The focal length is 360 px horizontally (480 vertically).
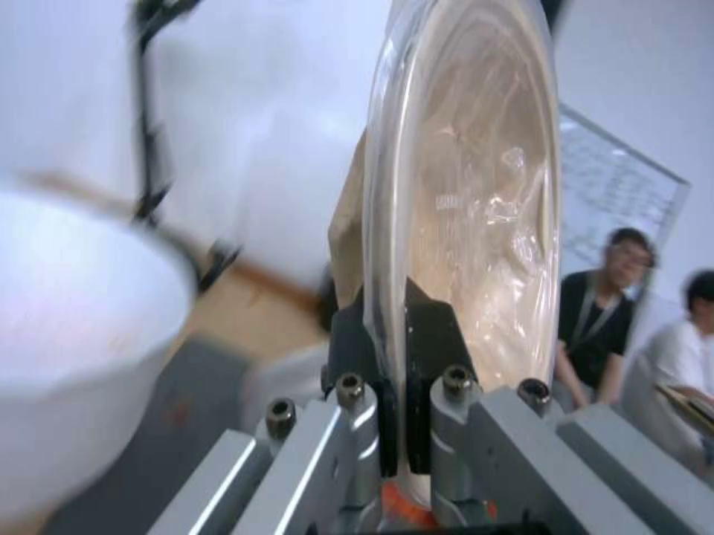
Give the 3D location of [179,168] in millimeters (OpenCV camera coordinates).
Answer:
(-313, -137, 628)

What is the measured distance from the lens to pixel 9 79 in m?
0.579

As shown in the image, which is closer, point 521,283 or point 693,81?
point 521,283

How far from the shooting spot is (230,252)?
2.064ft

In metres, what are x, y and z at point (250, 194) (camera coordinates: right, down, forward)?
(-0.184, -0.100, 0.614)

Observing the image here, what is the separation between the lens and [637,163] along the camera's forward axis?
2481 mm

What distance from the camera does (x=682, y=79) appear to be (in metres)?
2.414

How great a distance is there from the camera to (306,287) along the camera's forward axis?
649 mm

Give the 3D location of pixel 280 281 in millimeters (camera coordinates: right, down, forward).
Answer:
(-138, 12, 645)

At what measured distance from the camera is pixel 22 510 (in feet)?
0.715

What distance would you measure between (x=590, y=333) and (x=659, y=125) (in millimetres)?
1483

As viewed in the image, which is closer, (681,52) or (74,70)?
(74,70)

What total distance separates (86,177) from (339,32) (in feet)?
1.553

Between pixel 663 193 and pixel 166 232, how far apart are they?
10.282ft

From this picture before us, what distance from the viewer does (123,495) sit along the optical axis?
0.259 m

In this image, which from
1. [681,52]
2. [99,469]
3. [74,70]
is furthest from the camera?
[681,52]

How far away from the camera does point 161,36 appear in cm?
59.3

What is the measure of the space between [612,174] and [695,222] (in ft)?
2.311

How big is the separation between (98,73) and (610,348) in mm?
2141

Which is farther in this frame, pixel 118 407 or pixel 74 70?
pixel 74 70

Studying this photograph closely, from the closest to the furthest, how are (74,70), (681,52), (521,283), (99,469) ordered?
(521,283), (99,469), (74,70), (681,52)

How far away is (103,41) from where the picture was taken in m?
0.578

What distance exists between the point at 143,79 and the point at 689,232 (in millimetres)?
3395
